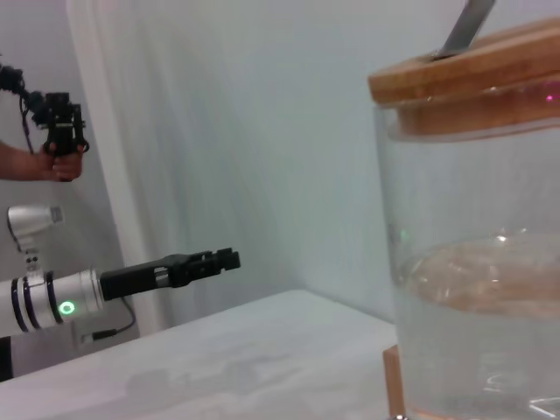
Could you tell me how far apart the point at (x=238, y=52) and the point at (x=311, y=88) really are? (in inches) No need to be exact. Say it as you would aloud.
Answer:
Nine inches
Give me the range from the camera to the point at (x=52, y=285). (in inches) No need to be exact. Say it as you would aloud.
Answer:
Eighteen inches
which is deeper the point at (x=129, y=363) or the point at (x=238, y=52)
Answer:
The point at (x=238, y=52)
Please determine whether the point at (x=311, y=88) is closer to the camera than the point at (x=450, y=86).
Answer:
Nope
